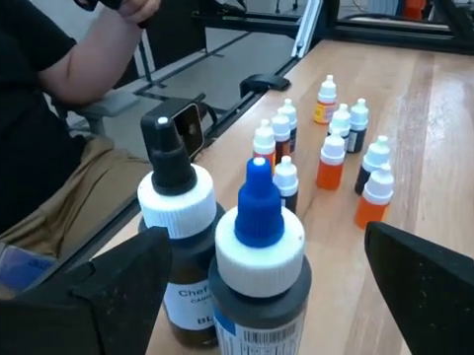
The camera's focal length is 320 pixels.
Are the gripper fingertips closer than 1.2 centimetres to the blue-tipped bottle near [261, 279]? No.
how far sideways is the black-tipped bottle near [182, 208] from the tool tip Left: 2.9 centimetres.
